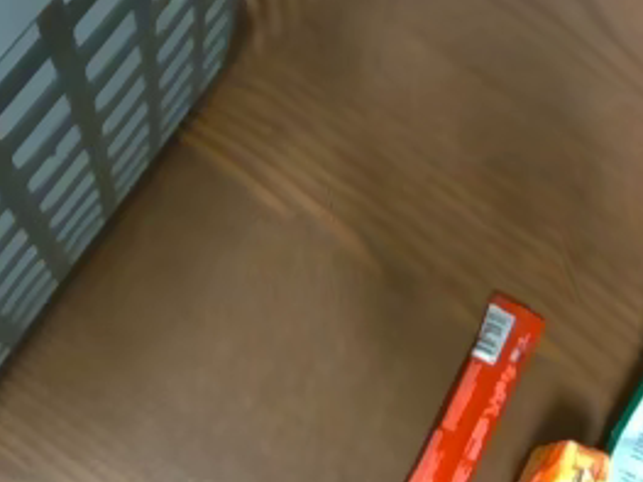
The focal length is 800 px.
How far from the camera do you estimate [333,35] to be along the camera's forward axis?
0.493 m

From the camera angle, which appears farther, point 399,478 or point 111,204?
point 399,478

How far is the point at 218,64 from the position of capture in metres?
0.424

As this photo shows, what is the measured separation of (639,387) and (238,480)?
22.0 cm

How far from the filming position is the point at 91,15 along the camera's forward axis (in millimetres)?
243

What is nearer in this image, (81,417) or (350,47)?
(81,417)

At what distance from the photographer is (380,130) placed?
1.560 ft

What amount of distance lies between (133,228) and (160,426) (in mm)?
108

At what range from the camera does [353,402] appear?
426 mm

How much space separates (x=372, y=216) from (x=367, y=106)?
0.070 metres

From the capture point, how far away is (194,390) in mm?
422

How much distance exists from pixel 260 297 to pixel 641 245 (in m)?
0.232

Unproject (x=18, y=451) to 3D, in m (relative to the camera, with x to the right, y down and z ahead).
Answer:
(-0.149, 0.104, 0.406)

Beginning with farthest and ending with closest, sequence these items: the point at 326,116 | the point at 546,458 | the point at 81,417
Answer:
the point at 326,116, the point at 81,417, the point at 546,458

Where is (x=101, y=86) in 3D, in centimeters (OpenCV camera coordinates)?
(-7.4, -5.3, 28.4)

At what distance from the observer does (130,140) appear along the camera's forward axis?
35.4 centimetres

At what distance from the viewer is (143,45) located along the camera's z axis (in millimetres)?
295

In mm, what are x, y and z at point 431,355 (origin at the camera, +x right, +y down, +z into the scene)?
(62, 64, 437)

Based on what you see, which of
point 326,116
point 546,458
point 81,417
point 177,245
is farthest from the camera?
point 326,116

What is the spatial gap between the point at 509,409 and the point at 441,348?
0.051 metres

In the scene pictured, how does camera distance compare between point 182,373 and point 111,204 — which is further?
point 182,373

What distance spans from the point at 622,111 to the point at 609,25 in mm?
62

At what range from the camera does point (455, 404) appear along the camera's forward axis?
428 millimetres
